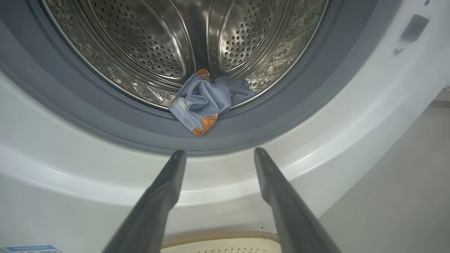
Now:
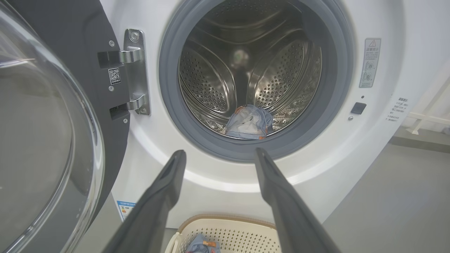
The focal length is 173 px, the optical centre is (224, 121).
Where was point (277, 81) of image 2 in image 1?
[248, 25]
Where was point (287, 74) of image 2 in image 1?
[261, 13]
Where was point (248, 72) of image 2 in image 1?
[204, 11]
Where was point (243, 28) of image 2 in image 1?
out of view
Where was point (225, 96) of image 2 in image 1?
[177, 56]
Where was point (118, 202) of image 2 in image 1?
[9, 248]
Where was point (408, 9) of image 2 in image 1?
out of view
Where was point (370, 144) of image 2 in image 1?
[418, 97]
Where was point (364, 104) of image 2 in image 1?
[425, 20]
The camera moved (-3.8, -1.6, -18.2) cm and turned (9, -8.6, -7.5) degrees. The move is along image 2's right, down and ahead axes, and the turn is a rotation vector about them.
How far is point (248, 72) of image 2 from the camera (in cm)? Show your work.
Match in image 1: (204, 11)
Lens distortion: small
Corrected for the turn = (204, 11) rotated by (-9, 8.6, 7.5) degrees = (242, 46)
Disparity in y = 46 - 72 = -26 px
Pixels from centre = 46 - 121 = -75 px
Depth = (focal length * move down - pixels from centre * move ahead) / disparity = (173 * (-1.6) - (-75) * (-18.2)) / (-26) = (-276.8 - 1365) / (-26) = -1641.8 / (-26) = 63.1 cm
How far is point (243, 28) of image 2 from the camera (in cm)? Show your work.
Match in image 1: out of view, so can't triangulate
Depth by eye ~ 55.2 cm
